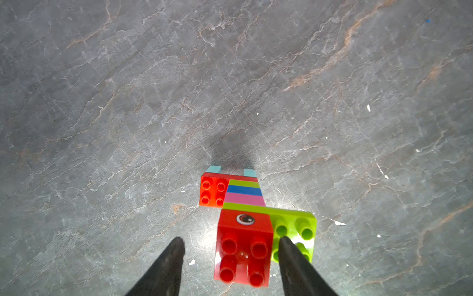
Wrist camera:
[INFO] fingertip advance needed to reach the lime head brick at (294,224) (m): 0.013
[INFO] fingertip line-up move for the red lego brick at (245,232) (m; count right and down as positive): [0.006, -0.012]
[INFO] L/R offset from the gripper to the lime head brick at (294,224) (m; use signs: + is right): 0.040
